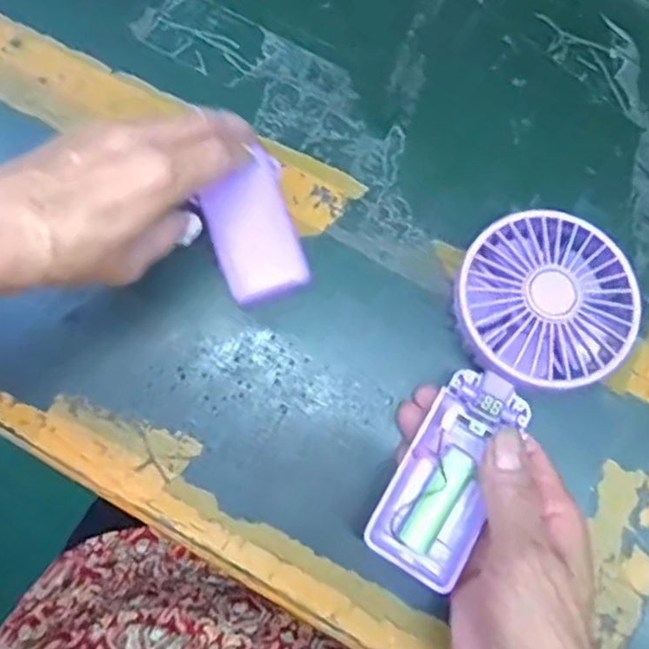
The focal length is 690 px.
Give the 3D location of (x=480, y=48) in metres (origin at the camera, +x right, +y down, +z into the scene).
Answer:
(0.095, -0.167, 0.400)

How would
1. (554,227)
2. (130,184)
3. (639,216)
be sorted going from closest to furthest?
(130,184), (554,227), (639,216)

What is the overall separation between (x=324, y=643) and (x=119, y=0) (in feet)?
1.289

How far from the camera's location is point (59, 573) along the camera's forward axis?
1.580ft

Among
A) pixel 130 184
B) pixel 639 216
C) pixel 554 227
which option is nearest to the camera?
pixel 130 184

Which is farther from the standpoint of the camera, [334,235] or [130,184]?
[334,235]

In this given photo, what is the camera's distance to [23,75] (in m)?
0.408

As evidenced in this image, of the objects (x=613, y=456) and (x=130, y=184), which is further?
(x=613, y=456)

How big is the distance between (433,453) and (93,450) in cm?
17.3

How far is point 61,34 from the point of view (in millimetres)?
441

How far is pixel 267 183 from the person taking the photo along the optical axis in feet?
1.245

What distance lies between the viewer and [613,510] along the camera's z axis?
35.5cm

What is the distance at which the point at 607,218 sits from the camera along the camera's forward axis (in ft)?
1.243

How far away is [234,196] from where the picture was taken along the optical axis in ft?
1.221

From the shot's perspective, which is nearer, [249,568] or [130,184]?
[130,184]

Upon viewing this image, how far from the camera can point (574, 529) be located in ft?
1.019

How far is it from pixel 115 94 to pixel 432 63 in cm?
18.9

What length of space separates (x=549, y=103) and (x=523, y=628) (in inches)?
10.89

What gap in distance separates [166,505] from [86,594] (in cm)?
14.0

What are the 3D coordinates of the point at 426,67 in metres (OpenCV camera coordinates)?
(0.061, -0.156, 0.400)

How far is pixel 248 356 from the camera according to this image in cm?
37.5

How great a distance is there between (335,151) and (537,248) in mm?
131

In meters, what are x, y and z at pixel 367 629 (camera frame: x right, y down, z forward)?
(0.021, 0.144, 0.353)
